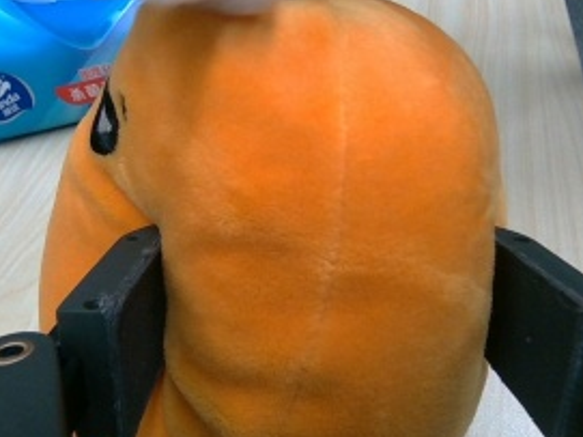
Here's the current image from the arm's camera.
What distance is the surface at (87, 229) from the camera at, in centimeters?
Roughly 9.8 centimeters.

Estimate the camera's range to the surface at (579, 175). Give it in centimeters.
Somewhere near 19.7 centimeters.

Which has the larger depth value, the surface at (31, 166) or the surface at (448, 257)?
The surface at (31, 166), I'd say.

